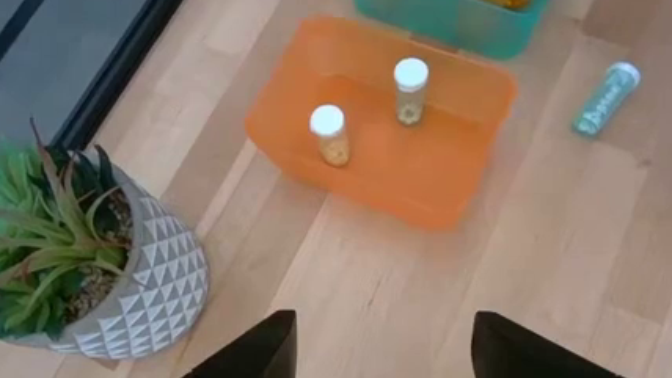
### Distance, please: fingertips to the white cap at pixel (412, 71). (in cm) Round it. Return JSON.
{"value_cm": 34}

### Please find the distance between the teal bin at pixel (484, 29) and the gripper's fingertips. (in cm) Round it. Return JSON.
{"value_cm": 41}

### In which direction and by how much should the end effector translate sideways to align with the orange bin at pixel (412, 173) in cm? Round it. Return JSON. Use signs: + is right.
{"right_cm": 5}

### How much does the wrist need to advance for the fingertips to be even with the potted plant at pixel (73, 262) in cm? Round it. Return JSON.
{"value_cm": 18}

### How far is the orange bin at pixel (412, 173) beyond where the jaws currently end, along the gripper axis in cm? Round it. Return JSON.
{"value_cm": 34}

